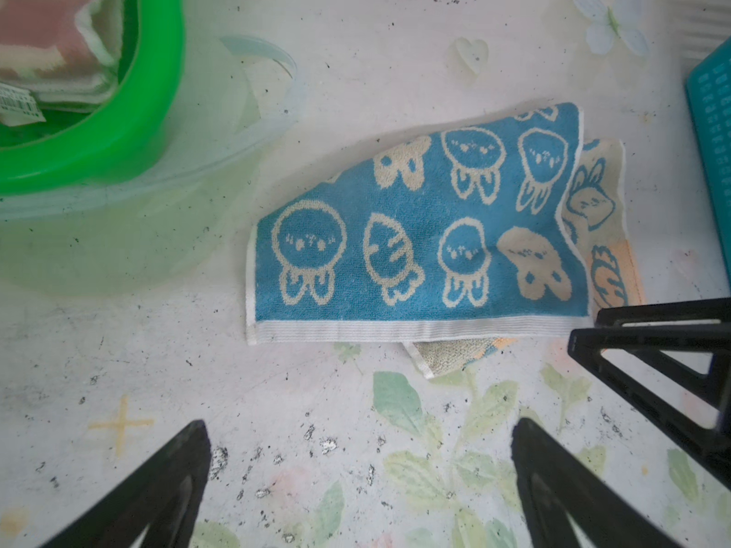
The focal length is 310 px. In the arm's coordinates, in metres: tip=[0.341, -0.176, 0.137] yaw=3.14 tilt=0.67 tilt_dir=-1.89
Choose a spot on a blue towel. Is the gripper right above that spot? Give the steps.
Blue towel: pixel (426, 248)
Going straight down, the gripper lands at: (316, 372)
Error right in the image ≈ 0.075 m
Error up in the image ≈ 0.082 m
Image right, in the arm's axes = (cos(yaw), sin(yaw)) = (cos(3.14), sin(3.14)) = (-1.000, 0.002)
Image up, in the arm's axes = (-sin(yaw), cos(yaw)) = (-0.002, -1.000)
Move = error right × image right + error up × image up = 0.075 × (-1.000, 0.002) + 0.082 × (-0.002, -1.000) = (-0.075, -0.082) m
Target = tip + move = (0.341, -0.176) + (-0.075, -0.082) = (0.266, -0.258) m
Distance to move = √((-0.075)² + (-0.082)²) = 0.111 m
Lined up (within 0.02 m)? 0.111 ≥ 0.02, so no
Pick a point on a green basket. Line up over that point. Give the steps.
Green basket: pixel (101, 147)
Going straight down, the gripper lands at: (316, 372)
Error right in the image ≈ -0.090 m
Error up in the image ≈ 0.093 m
Image right, in the arm's axes = (cos(yaw), sin(yaw)) = (cos(3.14), sin(3.14)) = (-1.000, 0.002)
Image up, in the arm's axes = (-sin(yaw), cos(yaw)) = (-0.002, -1.000)
Move = error right × image right + error up × image up = -0.090 × (-1.000, 0.002) + 0.093 × (-0.002, -1.000) = (0.090, -0.093) m
Target = tip + move = (0.341, -0.176) + (0.090, -0.093) = (0.431, -0.269) m
Distance to move = √(0.090² + (-0.093)²) = 0.129 m
Lined up to begin with (within 0.02 m)? 0.129 ≥ 0.02, so no
